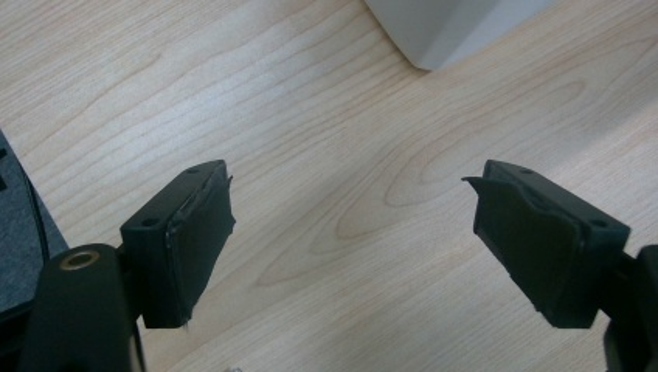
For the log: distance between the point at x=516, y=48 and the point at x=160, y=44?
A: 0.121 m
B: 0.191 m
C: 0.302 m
B
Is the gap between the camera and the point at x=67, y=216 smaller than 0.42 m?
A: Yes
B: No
A
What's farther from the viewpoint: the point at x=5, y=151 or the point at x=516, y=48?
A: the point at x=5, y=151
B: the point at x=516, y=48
A
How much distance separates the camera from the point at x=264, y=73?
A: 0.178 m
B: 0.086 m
A
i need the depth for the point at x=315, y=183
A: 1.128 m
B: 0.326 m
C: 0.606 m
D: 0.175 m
D
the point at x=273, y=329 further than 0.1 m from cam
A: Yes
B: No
A
